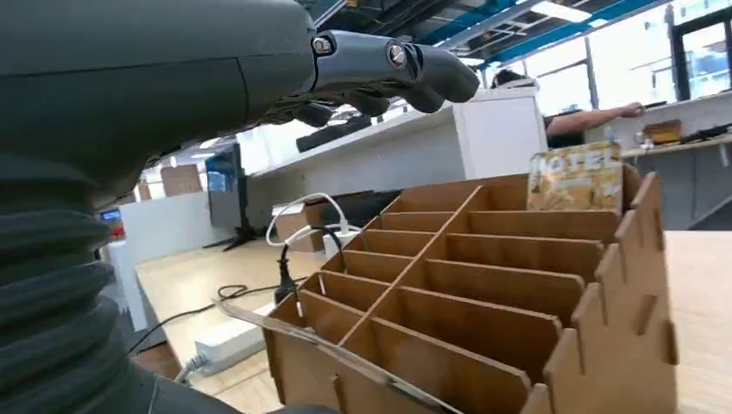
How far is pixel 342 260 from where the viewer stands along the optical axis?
29.8cm

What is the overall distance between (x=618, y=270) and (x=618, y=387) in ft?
0.16

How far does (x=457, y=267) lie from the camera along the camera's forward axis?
0.20 meters

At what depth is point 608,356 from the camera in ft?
0.49

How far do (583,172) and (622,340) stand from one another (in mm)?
93

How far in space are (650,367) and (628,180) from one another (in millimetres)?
93

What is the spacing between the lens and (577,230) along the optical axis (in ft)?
0.61

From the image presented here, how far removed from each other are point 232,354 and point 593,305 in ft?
1.06

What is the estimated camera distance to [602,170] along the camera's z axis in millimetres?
199

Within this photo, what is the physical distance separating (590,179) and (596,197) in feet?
0.04

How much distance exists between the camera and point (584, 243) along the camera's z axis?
0.544ft

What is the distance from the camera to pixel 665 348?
0.19m

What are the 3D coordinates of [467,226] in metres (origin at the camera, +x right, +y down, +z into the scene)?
(0.061, 0.009, 0.247)

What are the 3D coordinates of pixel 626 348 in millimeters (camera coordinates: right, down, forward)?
(108, 58, 158)

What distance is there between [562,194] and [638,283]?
6.6 cm

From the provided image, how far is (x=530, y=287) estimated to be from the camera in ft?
0.55

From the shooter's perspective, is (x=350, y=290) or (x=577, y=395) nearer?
(x=577, y=395)

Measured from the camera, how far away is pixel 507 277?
177 mm

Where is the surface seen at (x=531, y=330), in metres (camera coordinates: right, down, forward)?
(0.062, 0.046, 0.146)
